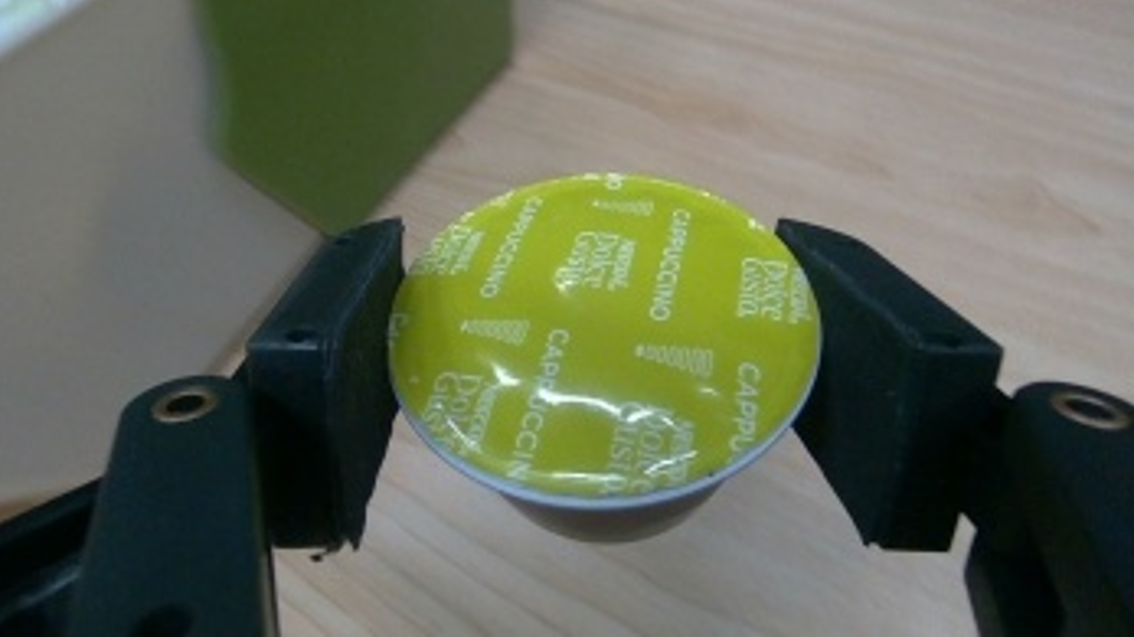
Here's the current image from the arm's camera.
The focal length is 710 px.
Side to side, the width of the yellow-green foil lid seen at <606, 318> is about 5 cm.
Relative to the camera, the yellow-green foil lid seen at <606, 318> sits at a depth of 8 cm.
